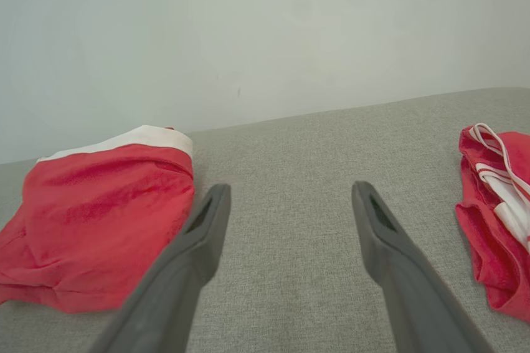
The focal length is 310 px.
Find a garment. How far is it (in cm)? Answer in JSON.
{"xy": [67, 258], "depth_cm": 20.9}
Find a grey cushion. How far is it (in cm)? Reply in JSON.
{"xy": [291, 327], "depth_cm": 19.1}
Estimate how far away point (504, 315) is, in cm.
17.7
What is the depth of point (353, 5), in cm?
50.9
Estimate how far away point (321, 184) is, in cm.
29.0
